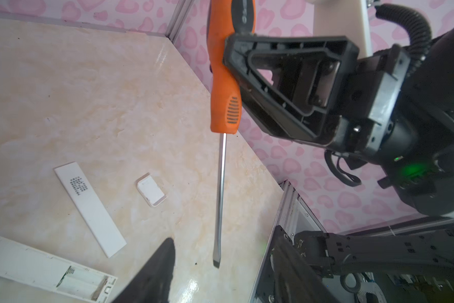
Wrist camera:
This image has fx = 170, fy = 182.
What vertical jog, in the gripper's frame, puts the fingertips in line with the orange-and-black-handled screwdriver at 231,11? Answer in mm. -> Go 110mm up.
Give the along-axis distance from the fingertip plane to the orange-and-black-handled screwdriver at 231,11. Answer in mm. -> Roughly 63mm ahead of the tips.
